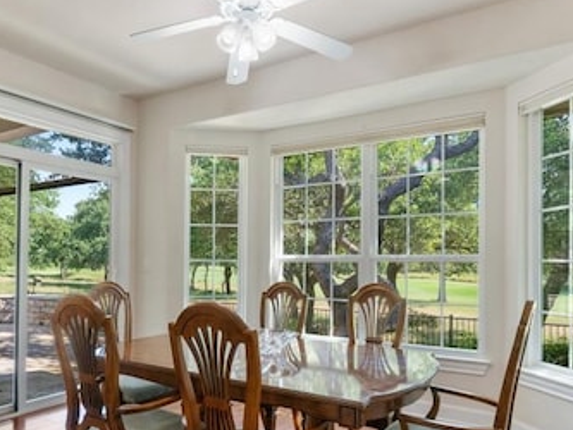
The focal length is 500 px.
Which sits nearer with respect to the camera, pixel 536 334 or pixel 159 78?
pixel 536 334

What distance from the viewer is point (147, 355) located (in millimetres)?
2372

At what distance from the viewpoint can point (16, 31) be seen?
338 centimetres

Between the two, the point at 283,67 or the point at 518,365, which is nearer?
the point at 518,365

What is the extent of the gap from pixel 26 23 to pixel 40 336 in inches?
90.8

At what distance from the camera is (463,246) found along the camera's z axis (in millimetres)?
3876

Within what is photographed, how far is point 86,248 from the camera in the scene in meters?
4.28

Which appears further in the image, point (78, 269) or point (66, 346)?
point (78, 269)

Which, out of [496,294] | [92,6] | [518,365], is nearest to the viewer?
[518,365]

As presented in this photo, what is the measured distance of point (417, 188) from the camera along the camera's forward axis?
4098mm

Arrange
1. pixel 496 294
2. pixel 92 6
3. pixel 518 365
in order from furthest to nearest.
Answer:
pixel 496 294, pixel 92 6, pixel 518 365

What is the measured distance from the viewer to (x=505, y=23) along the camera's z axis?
3.22 m

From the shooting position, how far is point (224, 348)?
5.27 feet

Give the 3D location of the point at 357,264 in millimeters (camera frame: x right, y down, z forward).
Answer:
(580, 429, 4236)

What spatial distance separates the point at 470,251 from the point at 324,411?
8.19ft

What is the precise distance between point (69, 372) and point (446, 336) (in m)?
2.88

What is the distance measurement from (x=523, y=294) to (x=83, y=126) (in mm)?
3700

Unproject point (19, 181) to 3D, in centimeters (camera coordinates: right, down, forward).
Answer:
(-209, -26, 375)

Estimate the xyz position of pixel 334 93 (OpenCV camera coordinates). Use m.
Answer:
(0.34, -0.87, 3.80)

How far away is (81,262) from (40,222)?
532 millimetres

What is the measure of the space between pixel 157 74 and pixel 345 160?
1746mm

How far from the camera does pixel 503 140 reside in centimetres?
374

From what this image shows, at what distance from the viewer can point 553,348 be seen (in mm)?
3344
